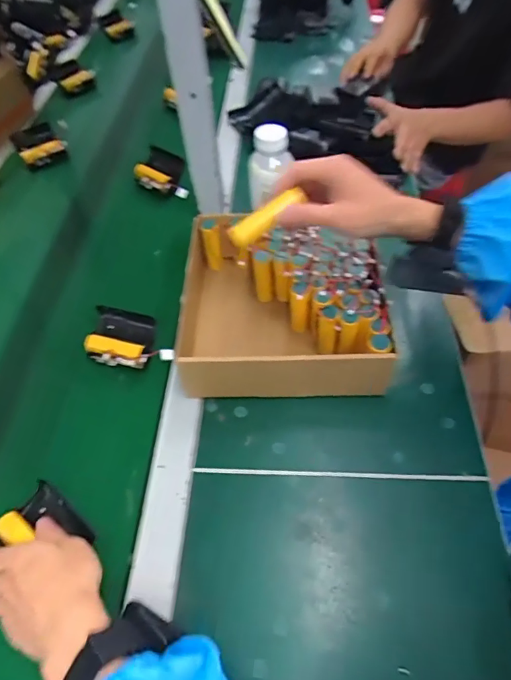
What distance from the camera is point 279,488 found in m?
0.463

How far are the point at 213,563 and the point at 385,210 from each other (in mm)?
354

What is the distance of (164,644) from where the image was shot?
0.314 meters

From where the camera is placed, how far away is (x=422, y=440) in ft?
1.574

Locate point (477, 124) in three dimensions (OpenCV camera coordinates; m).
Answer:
(0.419, -0.406, 0.877)

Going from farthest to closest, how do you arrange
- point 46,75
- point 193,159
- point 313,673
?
point 46,75 > point 193,159 > point 313,673

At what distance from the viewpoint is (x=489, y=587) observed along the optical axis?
393 mm

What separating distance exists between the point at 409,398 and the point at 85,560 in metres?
0.355

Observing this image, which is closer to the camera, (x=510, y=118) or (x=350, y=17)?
(x=510, y=118)

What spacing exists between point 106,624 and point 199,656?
0.068 meters

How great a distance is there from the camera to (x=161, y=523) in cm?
44.9

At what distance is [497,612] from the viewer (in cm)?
38.0

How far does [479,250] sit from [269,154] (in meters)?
0.311

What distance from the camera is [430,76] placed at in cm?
111.1

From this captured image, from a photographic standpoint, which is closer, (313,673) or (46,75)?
(313,673)

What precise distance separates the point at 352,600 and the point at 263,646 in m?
0.085

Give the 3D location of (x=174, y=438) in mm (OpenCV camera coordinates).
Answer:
(-87, 107, 498)

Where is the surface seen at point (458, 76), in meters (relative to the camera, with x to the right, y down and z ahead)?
(0.478, -0.620, 1.095)

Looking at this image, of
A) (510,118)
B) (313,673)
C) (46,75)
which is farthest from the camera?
(46,75)

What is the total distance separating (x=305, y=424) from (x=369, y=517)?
113mm

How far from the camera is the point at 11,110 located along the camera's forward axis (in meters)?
0.992

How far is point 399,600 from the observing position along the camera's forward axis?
0.395 m

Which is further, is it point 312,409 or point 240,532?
point 312,409
